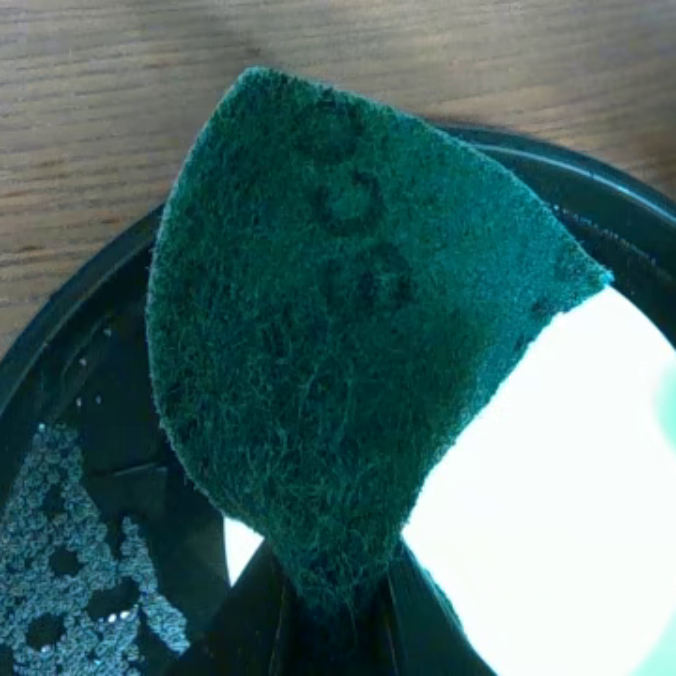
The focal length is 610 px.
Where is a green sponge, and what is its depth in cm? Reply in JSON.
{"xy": [368, 265], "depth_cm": 7.6}
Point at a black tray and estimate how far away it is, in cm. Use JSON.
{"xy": [72, 376], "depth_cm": 20.3}
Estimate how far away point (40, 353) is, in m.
0.192
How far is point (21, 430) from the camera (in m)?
0.194
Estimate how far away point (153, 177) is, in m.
0.230
